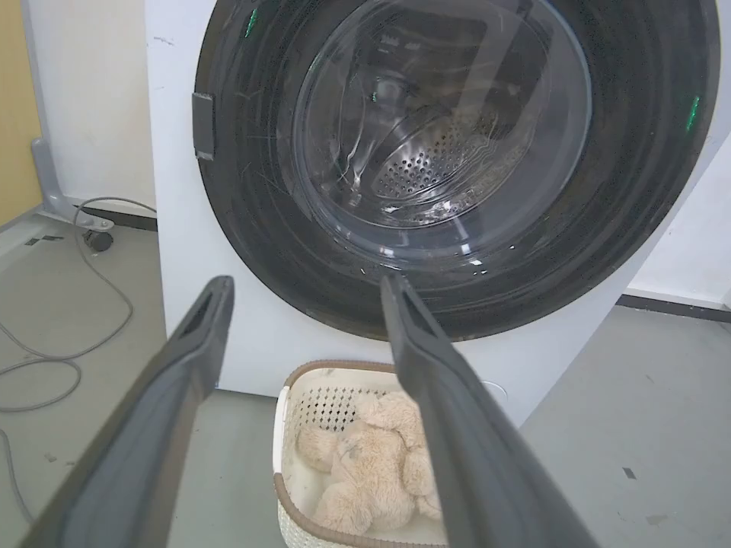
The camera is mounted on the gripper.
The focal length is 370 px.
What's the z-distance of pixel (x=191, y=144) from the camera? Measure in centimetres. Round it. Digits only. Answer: 38
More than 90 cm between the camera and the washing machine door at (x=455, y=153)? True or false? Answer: false
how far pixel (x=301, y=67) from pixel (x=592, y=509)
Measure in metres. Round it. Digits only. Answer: 0.79
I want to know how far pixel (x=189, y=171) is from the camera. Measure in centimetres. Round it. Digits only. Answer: 40
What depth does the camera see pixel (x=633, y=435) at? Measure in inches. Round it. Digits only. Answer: 32
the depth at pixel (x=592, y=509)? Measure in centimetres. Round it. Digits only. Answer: 65
